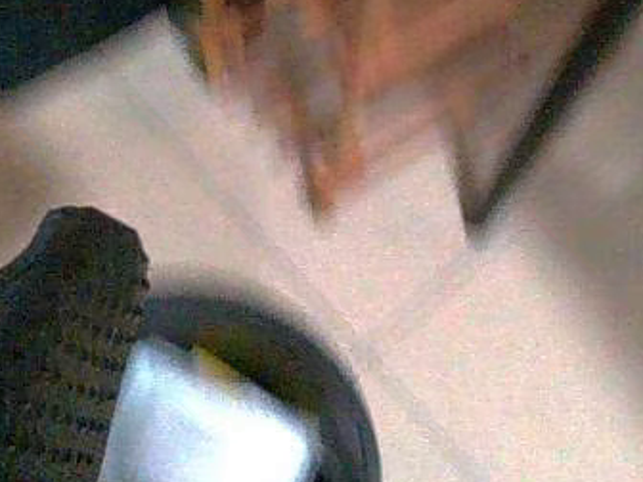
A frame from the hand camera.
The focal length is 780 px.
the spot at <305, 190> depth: 0.814 m
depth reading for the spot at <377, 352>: 0.754 m
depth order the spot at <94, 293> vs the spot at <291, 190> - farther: the spot at <291, 190>
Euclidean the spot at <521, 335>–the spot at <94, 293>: 0.728 m
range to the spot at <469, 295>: 0.788 m
